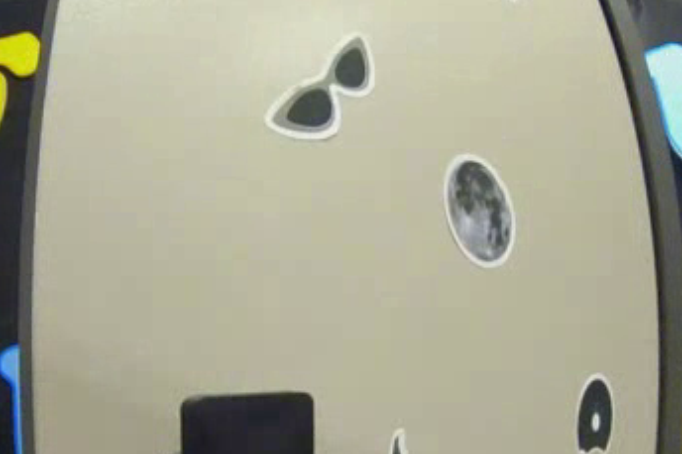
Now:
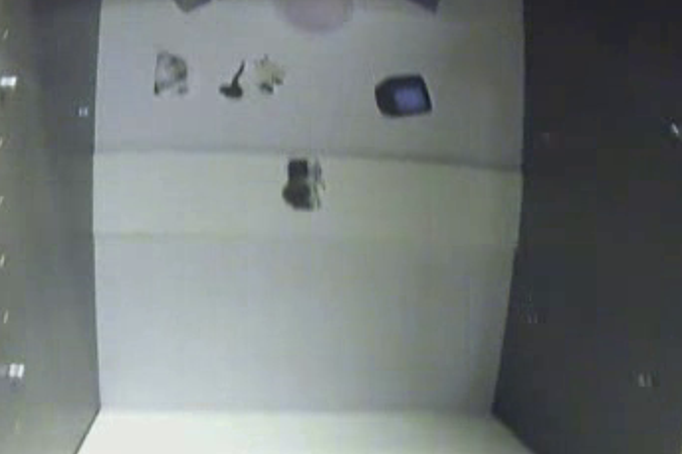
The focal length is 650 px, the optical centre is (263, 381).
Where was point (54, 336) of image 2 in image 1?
out of view
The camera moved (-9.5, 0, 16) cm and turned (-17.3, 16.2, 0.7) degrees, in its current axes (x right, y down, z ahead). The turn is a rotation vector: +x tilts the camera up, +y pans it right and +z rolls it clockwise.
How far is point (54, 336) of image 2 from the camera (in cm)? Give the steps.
Match in image 1: out of view, so can't triangulate
Depth ≈ 39.3 cm
